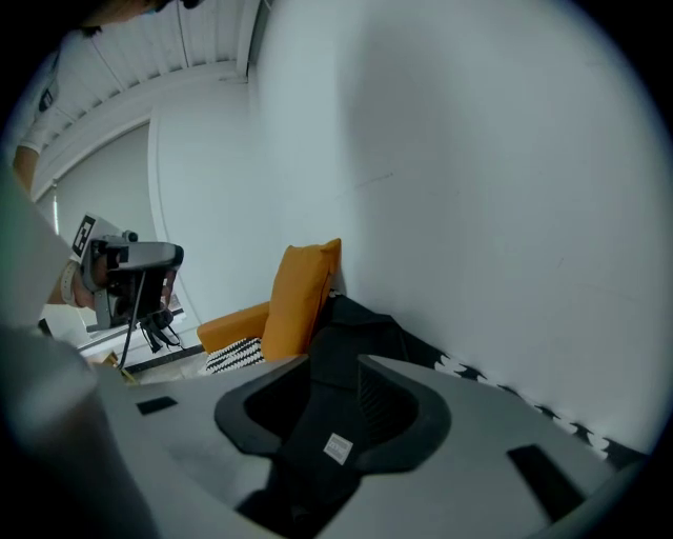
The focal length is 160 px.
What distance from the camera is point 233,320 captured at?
728mm

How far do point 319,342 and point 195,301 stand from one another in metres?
1.44

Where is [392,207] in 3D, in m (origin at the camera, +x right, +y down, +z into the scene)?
(0.094, -0.108, 0.250)

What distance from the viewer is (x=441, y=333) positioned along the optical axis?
225 millimetres

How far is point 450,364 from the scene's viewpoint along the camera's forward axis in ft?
0.64

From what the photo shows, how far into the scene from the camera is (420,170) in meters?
0.18

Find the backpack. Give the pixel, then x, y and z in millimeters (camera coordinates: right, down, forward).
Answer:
[351, 332], at (28, 118, 295)

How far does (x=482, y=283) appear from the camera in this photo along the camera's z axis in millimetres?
155

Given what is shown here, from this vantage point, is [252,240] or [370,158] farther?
[252,240]

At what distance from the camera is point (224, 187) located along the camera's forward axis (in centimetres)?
103.6

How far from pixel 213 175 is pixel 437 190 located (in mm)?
1538

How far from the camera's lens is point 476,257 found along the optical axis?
155mm

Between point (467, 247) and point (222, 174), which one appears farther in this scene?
point (222, 174)

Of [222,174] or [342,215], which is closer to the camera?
[342,215]

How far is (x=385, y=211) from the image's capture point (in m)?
0.27

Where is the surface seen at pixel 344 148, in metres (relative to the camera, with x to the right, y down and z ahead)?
(0.015, -0.274, 0.303)

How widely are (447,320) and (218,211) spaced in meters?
1.52

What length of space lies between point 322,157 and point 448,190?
35.9 cm
